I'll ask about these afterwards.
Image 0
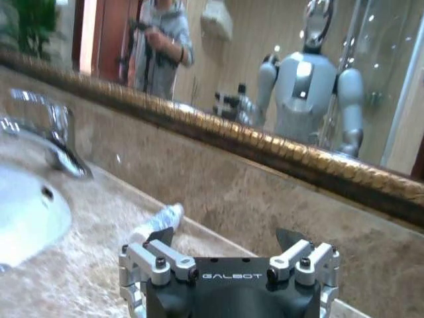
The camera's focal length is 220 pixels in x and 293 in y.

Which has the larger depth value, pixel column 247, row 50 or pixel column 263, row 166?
pixel column 247, row 50
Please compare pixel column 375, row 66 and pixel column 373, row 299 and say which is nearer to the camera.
pixel column 373, row 299
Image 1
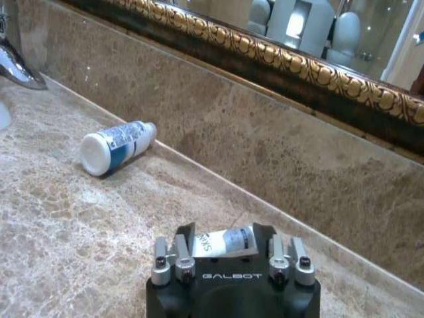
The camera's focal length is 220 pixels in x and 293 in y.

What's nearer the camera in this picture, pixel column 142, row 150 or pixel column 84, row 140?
pixel column 84, row 140
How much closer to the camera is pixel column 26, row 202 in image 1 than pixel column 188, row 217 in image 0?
275mm
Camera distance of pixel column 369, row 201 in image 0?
about 332mm
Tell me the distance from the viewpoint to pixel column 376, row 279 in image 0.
about 329mm
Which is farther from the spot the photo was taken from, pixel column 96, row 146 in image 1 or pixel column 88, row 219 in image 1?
pixel column 96, row 146 in image 1
